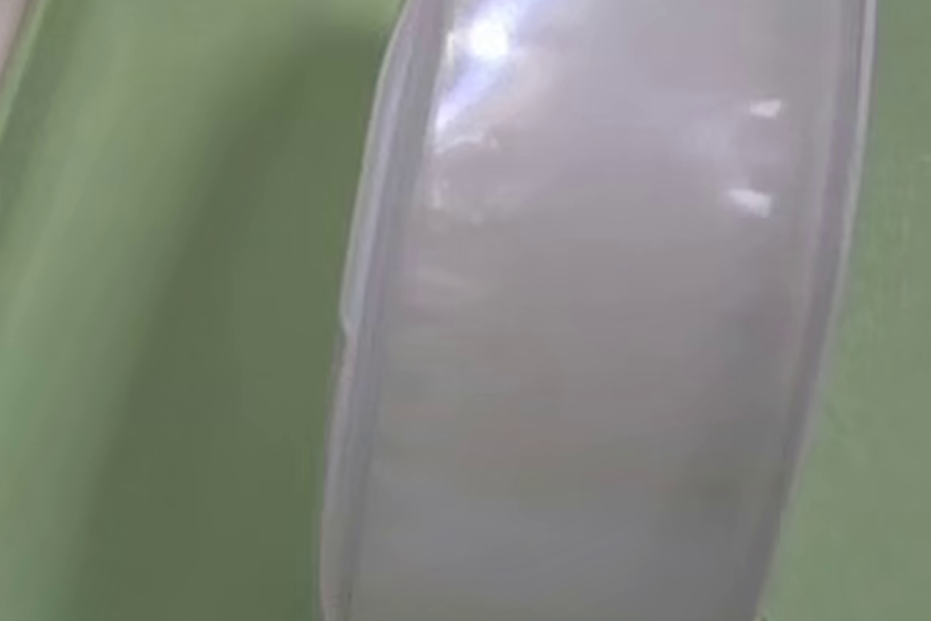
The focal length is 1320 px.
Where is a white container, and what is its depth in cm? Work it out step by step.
Position in the image: (606, 281)
Endpoints: (356, 210), (835, 295)
Size in pixels = sqrt((835 - 356)**2 + (295 - 210)**2) = 486 px
Real size ~ 3.7 cm
Depth = focal length * real size / size in pixels = 1320 * 3.7 / 486 = 10.0 cm
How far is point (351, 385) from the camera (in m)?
0.099
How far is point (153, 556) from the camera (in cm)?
19.2
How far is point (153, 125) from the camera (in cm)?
20.6
